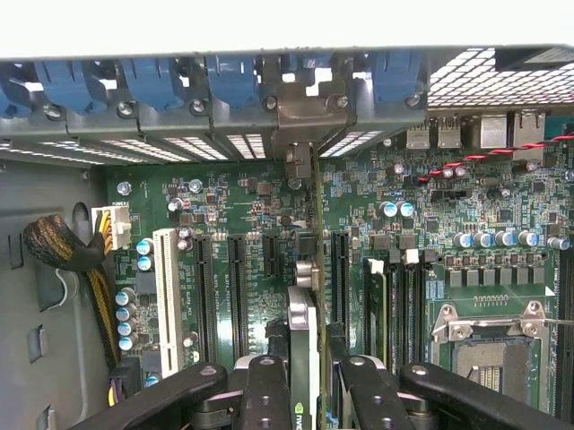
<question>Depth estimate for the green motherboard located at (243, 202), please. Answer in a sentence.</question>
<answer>That's 20.9 cm.</answer>
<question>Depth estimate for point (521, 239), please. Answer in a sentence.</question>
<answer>That's 21.2 cm.</answer>
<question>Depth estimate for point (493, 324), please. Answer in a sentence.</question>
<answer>That's 21.0 cm.</answer>
